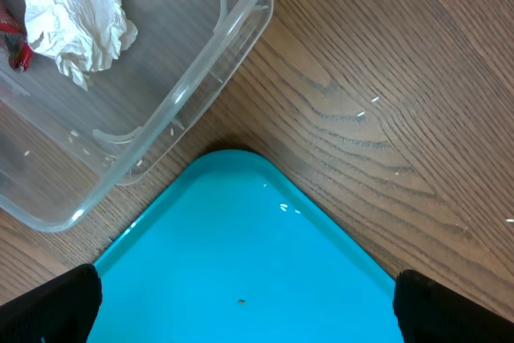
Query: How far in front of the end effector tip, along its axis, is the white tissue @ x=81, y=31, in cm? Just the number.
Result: 13.5
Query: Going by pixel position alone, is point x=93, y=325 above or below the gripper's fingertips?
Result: below
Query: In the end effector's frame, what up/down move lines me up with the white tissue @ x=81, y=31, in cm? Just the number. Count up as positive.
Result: 6.7
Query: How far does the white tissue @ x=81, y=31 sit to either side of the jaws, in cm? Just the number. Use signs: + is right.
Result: -10.2
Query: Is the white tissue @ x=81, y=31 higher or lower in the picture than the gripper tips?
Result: higher
